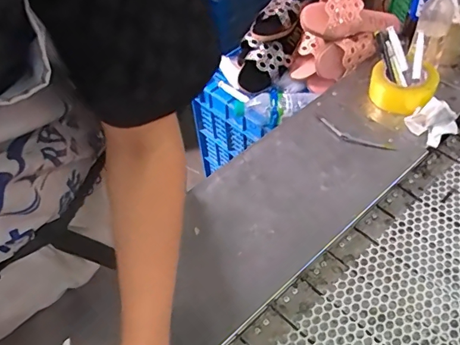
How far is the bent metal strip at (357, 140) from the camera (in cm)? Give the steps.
Edge pixels: (317, 118), (395, 150)
Actual size ~ 15.7 cm
Size in pixels = sqrt((395 - 317)**2 + (150 - 118)**2) = 84 px
Focal length ~ 430 px
Depth = focal length * actual size / size in pixels = 430 * 15.7 / 84 = 80.4 cm
